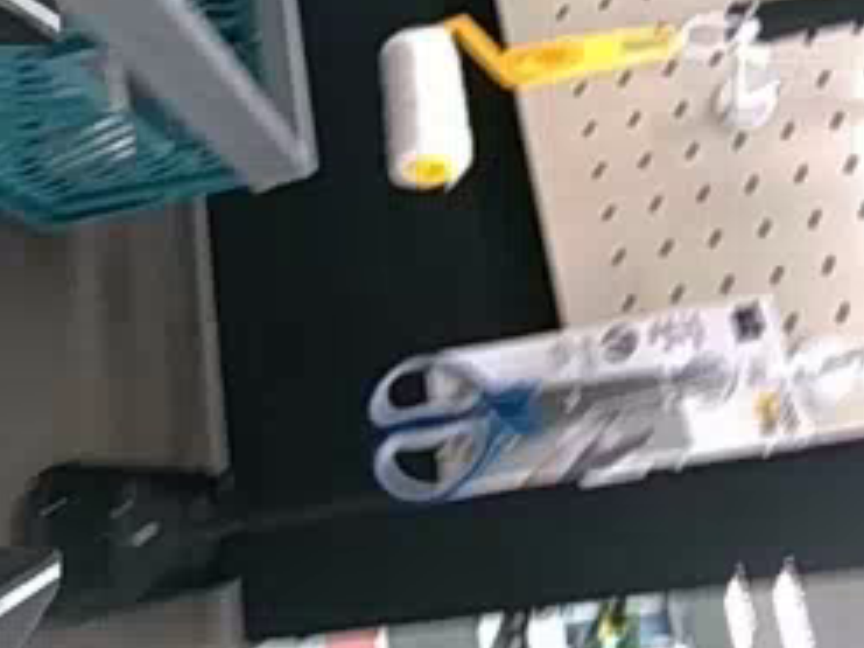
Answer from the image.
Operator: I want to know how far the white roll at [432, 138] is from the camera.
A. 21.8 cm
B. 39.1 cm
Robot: B
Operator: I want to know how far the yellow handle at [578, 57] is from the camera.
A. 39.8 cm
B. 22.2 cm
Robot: A
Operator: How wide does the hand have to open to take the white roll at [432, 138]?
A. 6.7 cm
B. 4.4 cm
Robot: B
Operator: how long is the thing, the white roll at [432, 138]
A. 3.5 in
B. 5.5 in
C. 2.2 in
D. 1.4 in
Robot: A
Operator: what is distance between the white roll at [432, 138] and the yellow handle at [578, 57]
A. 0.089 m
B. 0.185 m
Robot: A
